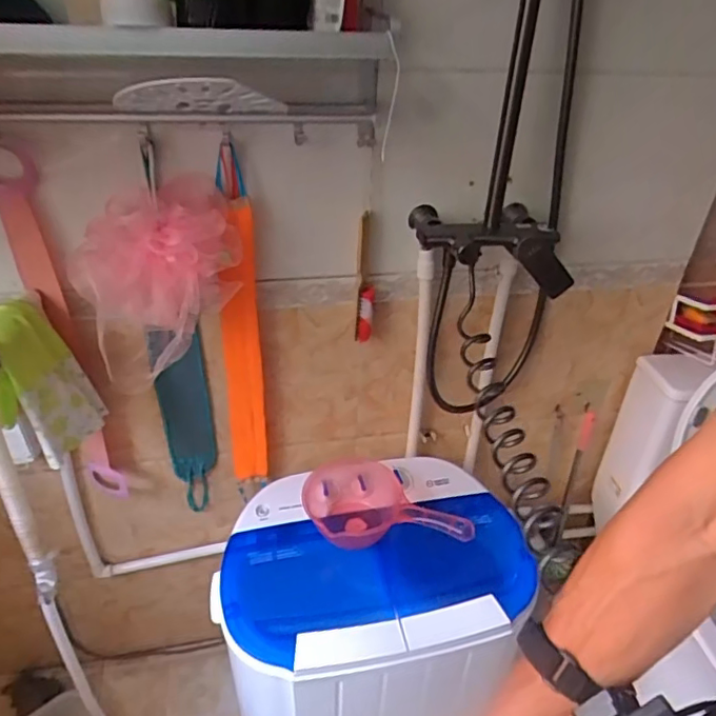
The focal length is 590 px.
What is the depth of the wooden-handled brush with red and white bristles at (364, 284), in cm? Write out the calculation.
Endpoints: (368, 210), (363, 342)
True size ≈ 20.1 cm
Apparent size = √((368 − 363)² + (342 − 210)²) = 132 px
Depth = focal length × true size ÷ apparent size = 590 × 20.1 ÷ 132 = 89.8 cm
